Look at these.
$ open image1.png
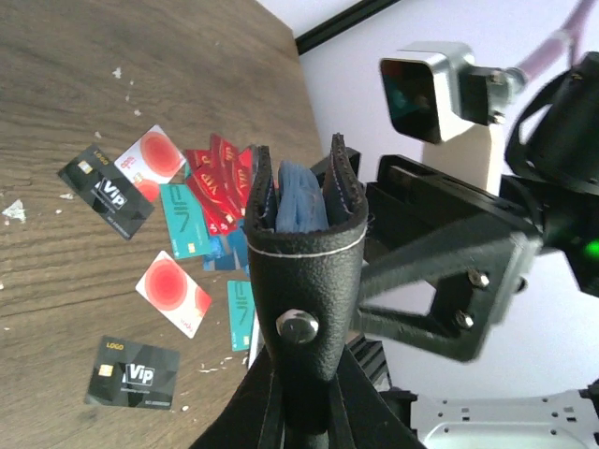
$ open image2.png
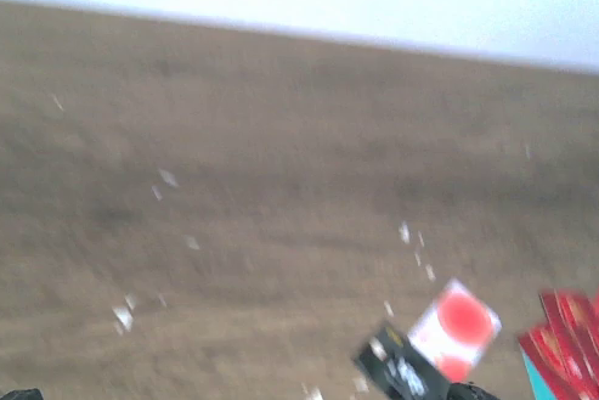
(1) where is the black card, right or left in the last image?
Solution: right
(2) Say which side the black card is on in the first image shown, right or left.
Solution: left
